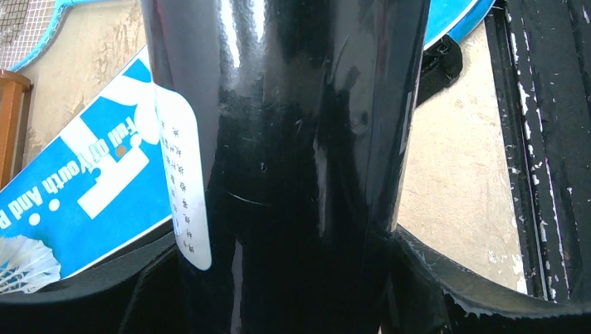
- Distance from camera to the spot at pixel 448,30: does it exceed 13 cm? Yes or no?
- Yes
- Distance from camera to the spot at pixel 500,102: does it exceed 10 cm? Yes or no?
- Yes
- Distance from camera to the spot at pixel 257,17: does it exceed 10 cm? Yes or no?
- No
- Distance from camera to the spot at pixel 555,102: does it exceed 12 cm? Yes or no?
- Yes
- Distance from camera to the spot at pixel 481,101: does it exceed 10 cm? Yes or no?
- Yes
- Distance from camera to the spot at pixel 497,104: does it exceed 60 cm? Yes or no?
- No
